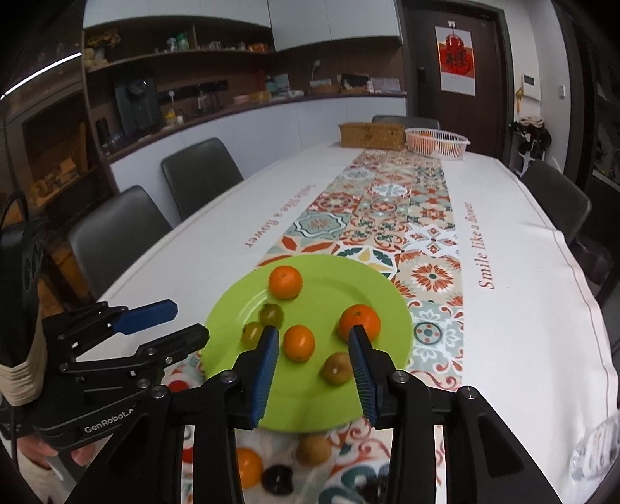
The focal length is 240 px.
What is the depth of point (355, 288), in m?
0.272
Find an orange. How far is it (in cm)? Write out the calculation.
Location: (299, 343)
Endpoints: (299, 324), (299, 363)
Span in the image = 363 − 324 = 39 px
Physical span ≈ 3.6 cm
Depth = focal length × physical span / span in the image = 240 × 3.6 / 39 = 22.2 cm
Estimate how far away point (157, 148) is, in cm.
78.1
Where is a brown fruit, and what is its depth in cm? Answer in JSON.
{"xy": [313, 449], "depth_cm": 13.7}
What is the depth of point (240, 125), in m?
1.182
